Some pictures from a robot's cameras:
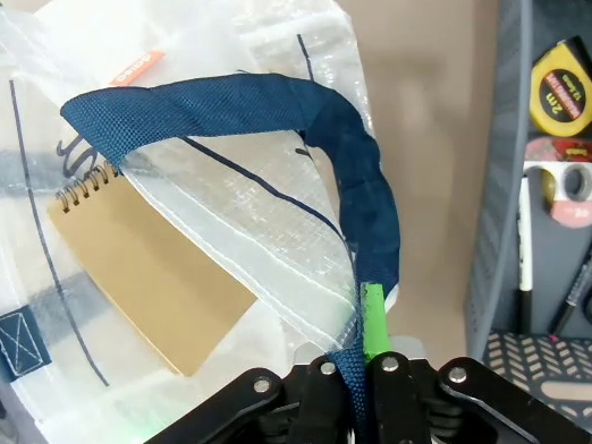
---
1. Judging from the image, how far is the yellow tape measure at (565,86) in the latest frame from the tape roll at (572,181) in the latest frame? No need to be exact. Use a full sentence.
The distance separating the yellow tape measure at (565,86) in the latest frame and the tape roll at (572,181) in the latest frame is roughly 7 centimetres.
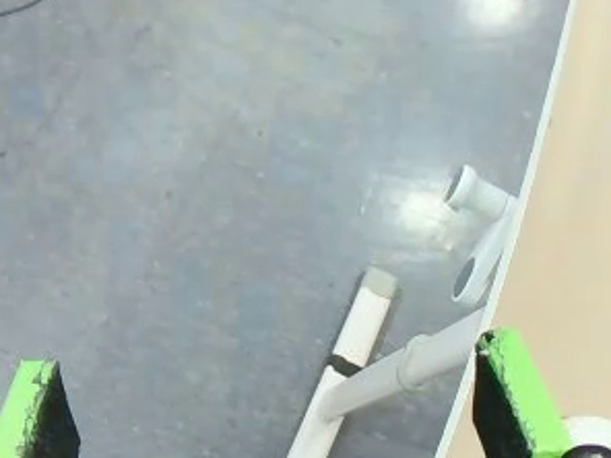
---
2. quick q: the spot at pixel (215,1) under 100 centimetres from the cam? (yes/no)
No
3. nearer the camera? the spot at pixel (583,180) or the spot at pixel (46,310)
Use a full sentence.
Looking at the spot at pixel (583,180) and the spot at pixel (46,310), what sits nearer the lens is the spot at pixel (583,180).
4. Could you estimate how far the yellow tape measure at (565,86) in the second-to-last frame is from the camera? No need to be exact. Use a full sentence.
The range from the camera to the yellow tape measure at (565,86) in the second-to-last frame is 25 centimetres.
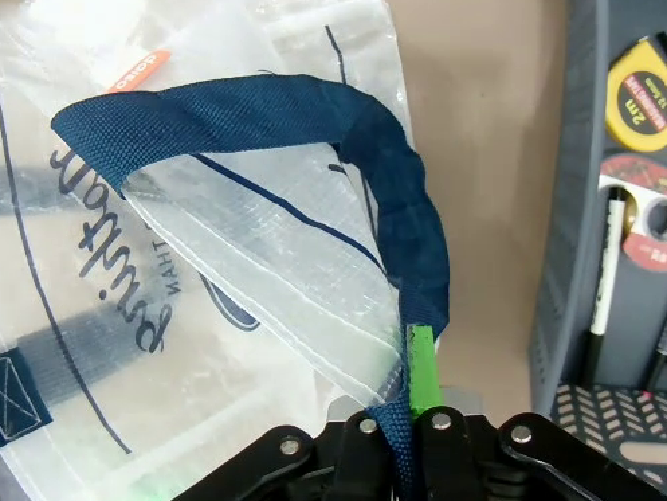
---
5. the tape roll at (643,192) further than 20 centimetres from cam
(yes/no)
Yes
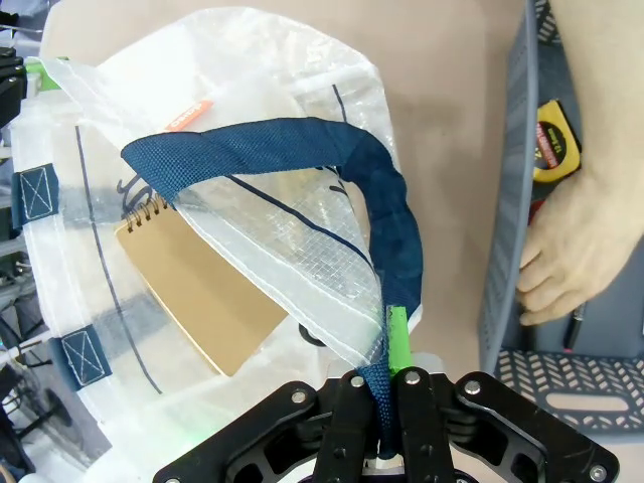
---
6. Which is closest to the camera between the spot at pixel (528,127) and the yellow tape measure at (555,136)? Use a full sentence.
Between the spot at pixel (528,127) and the yellow tape measure at (555,136), the one closer to the camera is the spot at pixel (528,127).
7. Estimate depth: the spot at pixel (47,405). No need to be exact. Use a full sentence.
The z-distance from the camera to the spot at pixel (47,405) is 202 centimetres.
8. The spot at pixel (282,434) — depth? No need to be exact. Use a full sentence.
Along the camera's viewing axis, the spot at pixel (282,434) is 9 centimetres out.
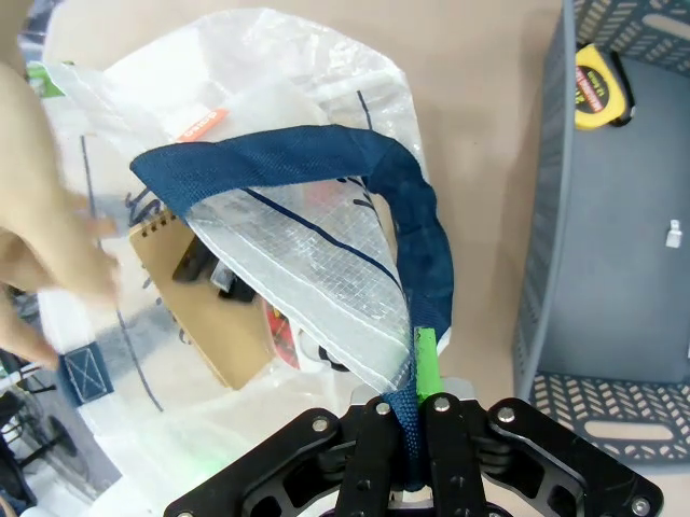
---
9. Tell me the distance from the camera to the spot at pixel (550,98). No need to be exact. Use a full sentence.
Measured from the camera, the spot at pixel (550,98) is 22 centimetres away.
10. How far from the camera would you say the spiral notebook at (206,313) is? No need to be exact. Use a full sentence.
The distance between the lens and the spiral notebook at (206,313) is 27 centimetres.
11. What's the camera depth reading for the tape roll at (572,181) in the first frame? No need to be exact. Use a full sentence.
The tape roll at (572,181) in the first frame is at a depth of 26 centimetres.
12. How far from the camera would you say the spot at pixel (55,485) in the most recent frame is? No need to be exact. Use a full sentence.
The spot at pixel (55,485) in the most recent frame has a depth from the camera of 184 centimetres.
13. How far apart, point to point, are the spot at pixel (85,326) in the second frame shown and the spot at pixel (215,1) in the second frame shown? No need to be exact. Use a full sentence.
The 3D distance between the spot at pixel (85,326) in the second frame shown and the spot at pixel (215,1) in the second frame shown comes to 73 centimetres.
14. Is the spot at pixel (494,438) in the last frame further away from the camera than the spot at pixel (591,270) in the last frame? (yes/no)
No
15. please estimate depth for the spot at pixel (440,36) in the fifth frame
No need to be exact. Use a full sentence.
The camera sees the spot at pixel (440,36) in the fifth frame at a depth of 28 centimetres.
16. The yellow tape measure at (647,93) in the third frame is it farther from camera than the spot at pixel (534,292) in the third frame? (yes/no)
No
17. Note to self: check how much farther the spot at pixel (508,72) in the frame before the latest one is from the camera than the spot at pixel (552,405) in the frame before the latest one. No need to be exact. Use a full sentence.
Relative to the camera, the spot at pixel (508,72) in the frame before the latest one is deeper than the spot at pixel (552,405) in the frame before the latest one by 4 centimetres.
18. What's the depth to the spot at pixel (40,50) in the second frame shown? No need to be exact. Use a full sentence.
From the lens, the spot at pixel (40,50) in the second frame shown is about 141 centimetres away.
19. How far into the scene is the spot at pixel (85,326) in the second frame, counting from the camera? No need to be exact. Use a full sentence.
The range from the camera to the spot at pixel (85,326) in the second frame is 124 centimetres.
